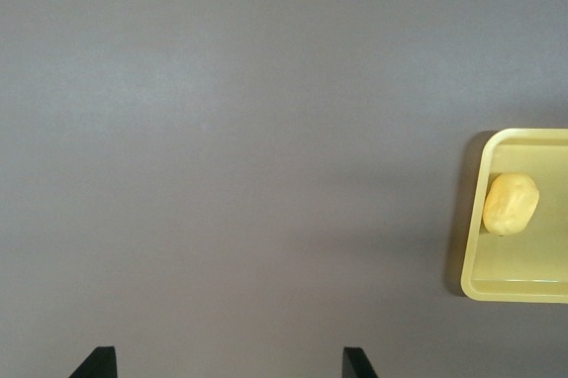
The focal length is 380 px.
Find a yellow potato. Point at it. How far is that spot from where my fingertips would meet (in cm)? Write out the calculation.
Where the fingertips would meet: at (230, 372), depth ≈ 16.4 cm
Yellow potato: at (512, 201), depth ≈ 52.3 cm
Ahead = object depth - fingertip depth = 52.3 - 16.4 = 35.9 cm
Right of the fingertips ≈ 36.5 cm
Down from the fingertips ≈ -9.9 cm
Straight-line distance = sqrt(ahead^2 + right^2 + down^2) = sqrt(35.9^2 + 36.5^2 + (-9.9)^2) = 52.1 cm
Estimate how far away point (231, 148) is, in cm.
56.5
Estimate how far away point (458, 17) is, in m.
0.507
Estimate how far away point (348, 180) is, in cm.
56.9
